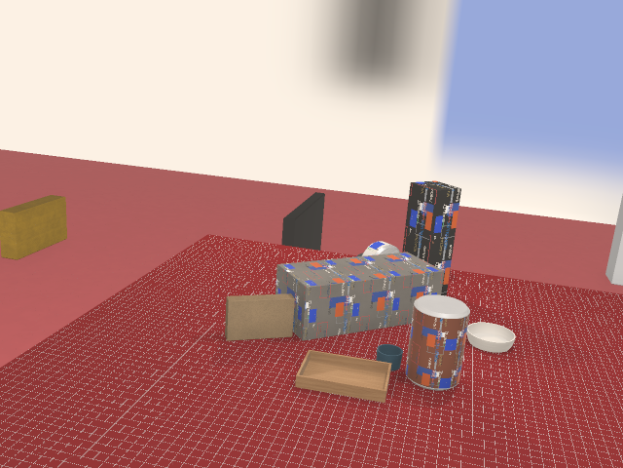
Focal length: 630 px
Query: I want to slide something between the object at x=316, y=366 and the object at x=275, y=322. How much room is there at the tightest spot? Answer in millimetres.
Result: Around 75 millimeters.
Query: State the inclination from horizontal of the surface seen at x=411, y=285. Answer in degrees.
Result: Around 90°.
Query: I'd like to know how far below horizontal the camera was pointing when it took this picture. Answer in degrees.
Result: Around 16°.
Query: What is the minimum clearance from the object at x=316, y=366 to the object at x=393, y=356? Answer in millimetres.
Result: Around 7 millimeters.
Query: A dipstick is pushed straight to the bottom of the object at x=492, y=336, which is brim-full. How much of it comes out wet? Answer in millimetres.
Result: Around 16 millimeters.
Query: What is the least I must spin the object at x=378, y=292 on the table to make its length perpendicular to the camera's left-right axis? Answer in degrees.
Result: Around 62°.
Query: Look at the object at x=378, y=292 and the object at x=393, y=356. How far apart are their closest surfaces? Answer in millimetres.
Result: Around 90 millimeters.
